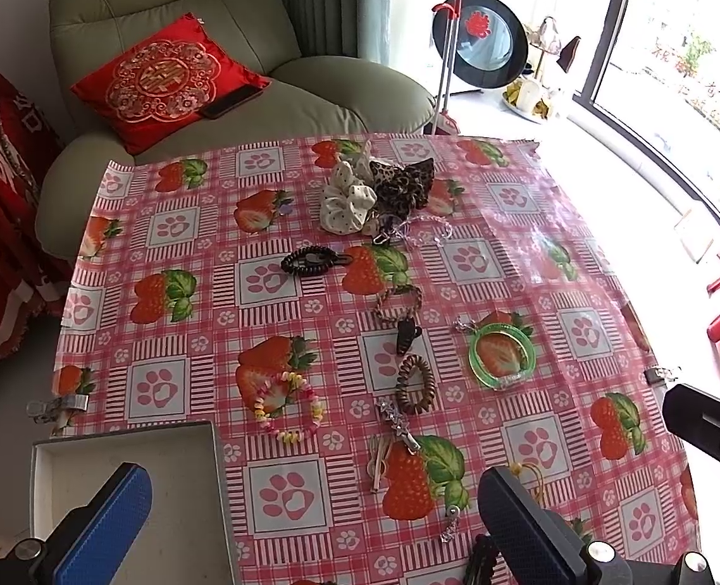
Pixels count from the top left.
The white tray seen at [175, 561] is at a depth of 25 cm.
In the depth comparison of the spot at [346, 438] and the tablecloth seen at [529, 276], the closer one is the spot at [346, 438].
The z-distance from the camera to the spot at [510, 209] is 56 cm.
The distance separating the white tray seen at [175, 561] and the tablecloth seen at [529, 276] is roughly 51 cm.
